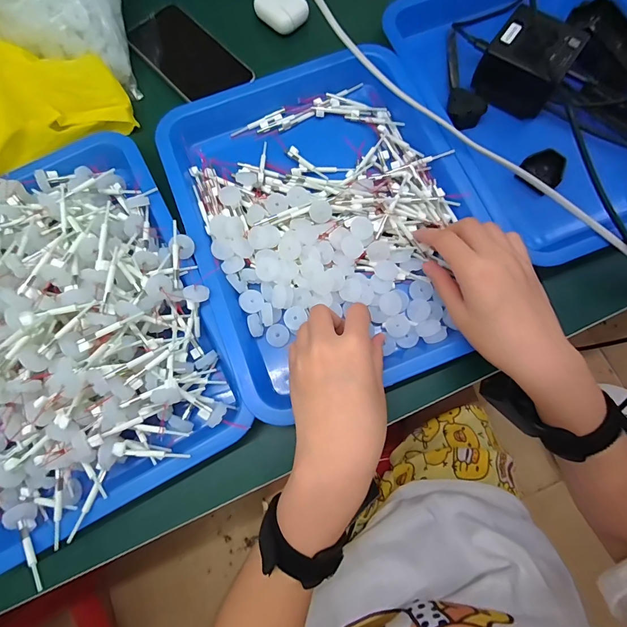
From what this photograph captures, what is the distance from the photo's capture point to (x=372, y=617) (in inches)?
14.95

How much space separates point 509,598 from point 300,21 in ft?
2.132

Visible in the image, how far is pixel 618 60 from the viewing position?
0.381 m

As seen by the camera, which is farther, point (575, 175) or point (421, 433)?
point (421, 433)

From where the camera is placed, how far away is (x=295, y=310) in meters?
0.325

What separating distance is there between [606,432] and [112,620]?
1220 mm

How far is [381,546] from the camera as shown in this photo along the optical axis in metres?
0.417

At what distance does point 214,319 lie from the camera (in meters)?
0.313

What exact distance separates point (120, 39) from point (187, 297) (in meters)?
0.306

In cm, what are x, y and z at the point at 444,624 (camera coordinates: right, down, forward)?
(10.6, 25.1, 29.1)

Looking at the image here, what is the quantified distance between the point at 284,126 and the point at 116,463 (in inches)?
14.15

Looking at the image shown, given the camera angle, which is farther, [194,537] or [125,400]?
[194,537]

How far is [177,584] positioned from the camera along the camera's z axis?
1.035 m

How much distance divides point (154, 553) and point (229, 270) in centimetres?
106.5

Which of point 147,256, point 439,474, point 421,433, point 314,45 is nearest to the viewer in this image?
point 147,256

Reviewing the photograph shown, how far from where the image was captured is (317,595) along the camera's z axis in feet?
1.371

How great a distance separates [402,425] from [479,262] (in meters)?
0.470

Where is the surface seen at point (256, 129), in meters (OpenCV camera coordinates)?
(-0.061, -0.197, 0.387)

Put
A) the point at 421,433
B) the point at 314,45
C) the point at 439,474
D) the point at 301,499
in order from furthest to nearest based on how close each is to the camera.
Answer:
the point at 421,433
the point at 439,474
the point at 314,45
the point at 301,499

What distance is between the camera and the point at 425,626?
297 mm

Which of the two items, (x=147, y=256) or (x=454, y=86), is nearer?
(x=147, y=256)

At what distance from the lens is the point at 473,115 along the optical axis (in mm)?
365

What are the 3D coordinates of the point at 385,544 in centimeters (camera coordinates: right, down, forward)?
(8.3, 26.5, 41.6)
